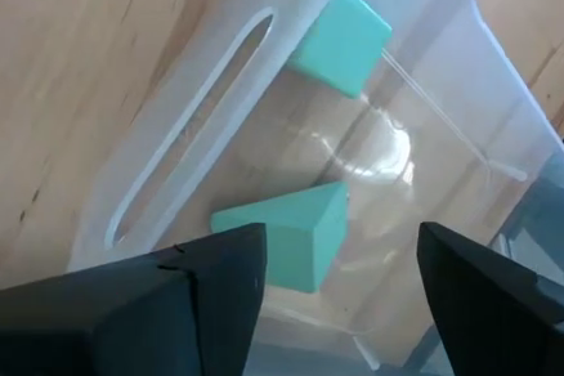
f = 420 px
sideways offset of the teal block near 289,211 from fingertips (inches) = left 0.6
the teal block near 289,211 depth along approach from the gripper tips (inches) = 1.9
